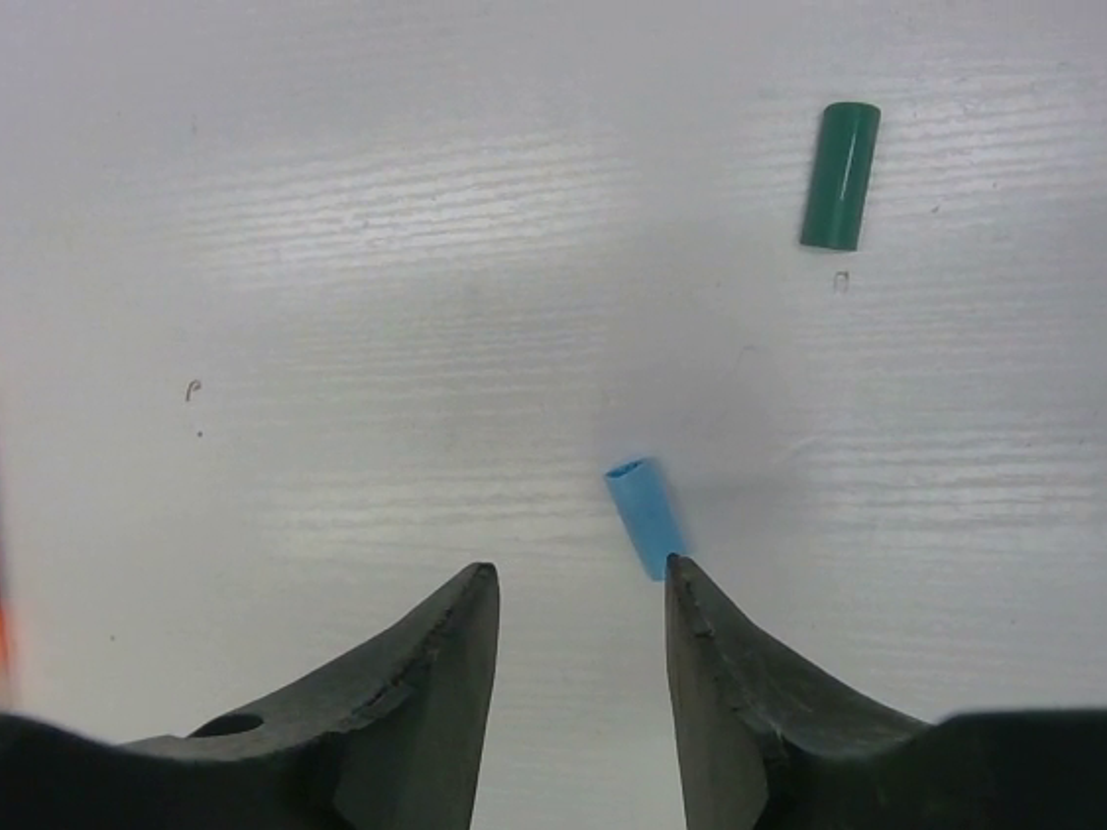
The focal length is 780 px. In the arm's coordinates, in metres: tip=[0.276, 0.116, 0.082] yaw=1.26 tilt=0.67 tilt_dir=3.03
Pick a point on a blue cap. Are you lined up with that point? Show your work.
Blue cap: pixel (636, 482)
Going straight down, the gripper lands at: (621, 503)
Gap right in the picture ≈ 0.004 m
Gap up in the picture ≈ 0.005 m
Picture right, in the arm's axes = (cos(yaw), sin(yaw)) = (cos(1.26), sin(1.26)) = (0.306, 0.952)
Picture up, in the arm's axes = (-sin(yaw), cos(yaw)) = (-0.952, 0.306)
Move = gap right · picture right + gap up · picture up = 0.004 · (0.306, 0.952) + 0.005 · (-0.952, 0.306) = (-0.004, 0.005) m
Target = tip + move = (0.276, 0.116) + (-0.004, 0.005) = (0.272, 0.121) m
Distance to move = √((-0.004)² + 0.005²) = 0.006 m
Lined up (within 0.02 m)? 0.006 < 0.02, so yes
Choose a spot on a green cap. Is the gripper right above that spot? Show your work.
Green cap: pixel (850, 122)
Going straight down, the gripper lands at: (621, 503)
Gap right in the picture ≈ 0.052 m
Gap up in the picture ≈ 0.089 m
Picture right, in the arm's axes = (cos(yaw), sin(yaw)) = (cos(1.26), sin(1.26)) = (0.306, 0.952)
Picture up, in the arm's axes = (-sin(yaw), cos(yaw)) = (-0.952, 0.306)
Move = gap right · picture right + gap up · picture up = 0.052 · (0.306, 0.952) + 0.089 · (-0.952, 0.306) = (-0.069, 0.077) m
Target = tip + move = (0.276, 0.116) + (-0.069, 0.077) = (0.207, 0.193) m
Distance to move = √((-0.069)² + 0.077²) = 0.103 m
Lined up (within 0.02 m)? 0.103 ≥ 0.02, so no
